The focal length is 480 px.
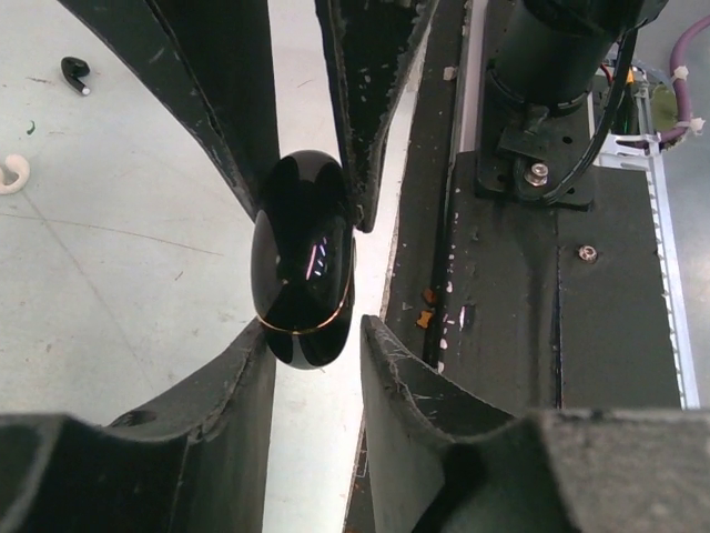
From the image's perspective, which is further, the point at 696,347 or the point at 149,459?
the point at 696,347

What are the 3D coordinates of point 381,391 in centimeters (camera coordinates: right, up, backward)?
(0.5, -2.3, -8.8)

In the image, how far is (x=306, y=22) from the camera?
0.372m

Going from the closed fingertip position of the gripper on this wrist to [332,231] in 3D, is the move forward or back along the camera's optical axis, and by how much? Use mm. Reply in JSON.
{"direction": "back", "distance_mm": 36}

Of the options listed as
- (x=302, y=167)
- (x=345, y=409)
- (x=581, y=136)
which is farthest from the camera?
(x=581, y=136)

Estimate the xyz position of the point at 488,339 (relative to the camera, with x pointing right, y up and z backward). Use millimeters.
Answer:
(69, -38, -254)

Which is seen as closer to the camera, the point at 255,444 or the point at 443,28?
the point at 255,444

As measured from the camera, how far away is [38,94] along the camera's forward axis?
1.050 ft

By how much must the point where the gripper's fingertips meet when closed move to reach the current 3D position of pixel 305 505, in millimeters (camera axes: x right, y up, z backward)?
(-10, -90, -65)

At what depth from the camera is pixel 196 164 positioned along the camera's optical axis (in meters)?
0.299

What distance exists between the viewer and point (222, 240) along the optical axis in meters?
0.275

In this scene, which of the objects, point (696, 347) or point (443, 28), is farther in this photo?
point (443, 28)

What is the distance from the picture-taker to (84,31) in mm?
353

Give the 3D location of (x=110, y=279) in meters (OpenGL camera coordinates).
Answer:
(-0.138, -0.007, -0.259)

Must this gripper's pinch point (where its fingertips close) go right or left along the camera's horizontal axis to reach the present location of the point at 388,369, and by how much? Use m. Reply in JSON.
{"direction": "right", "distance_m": 0.019}

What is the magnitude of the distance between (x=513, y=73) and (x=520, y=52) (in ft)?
0.050

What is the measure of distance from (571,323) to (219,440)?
0.786 feet

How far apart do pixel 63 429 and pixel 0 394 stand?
10.01 inches

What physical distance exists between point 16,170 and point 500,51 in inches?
12.49

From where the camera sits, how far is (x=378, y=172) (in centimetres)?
10.9

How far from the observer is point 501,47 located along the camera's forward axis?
12.39 inches

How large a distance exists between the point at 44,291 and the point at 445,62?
0.316 meters

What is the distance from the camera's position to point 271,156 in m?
0.125

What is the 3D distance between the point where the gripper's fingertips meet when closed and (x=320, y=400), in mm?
101

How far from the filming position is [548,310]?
0.866 feet

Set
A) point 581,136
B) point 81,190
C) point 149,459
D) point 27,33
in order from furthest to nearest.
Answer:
1. point 27,33
2. point 581,136
3. point 81,190
4. point 149,459

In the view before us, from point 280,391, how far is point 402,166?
0.532 feet
